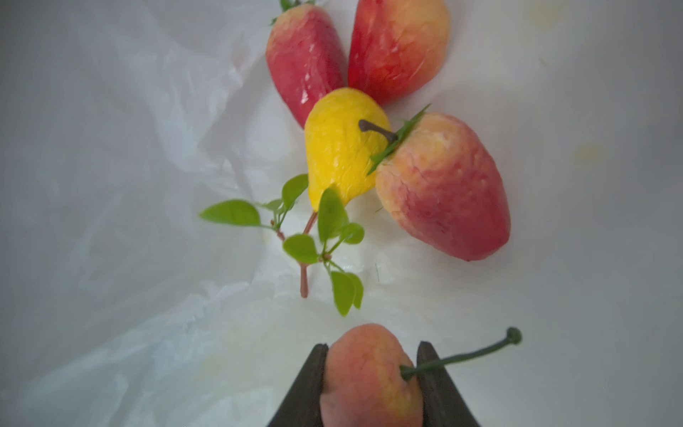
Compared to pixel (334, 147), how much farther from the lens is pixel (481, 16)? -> I'd say 24 millimetres.
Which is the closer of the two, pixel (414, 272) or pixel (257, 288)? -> Pixel (414, 272) is in front.
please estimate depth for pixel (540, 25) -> 133 millimetres from the camera.
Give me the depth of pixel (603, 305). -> That's 114 millimetres.
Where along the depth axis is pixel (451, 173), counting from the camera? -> Close to 100 millimetres.
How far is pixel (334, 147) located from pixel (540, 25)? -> I get 133 millimetres.
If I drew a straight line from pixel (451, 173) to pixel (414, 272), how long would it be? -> Best guess: 71 millimetres.
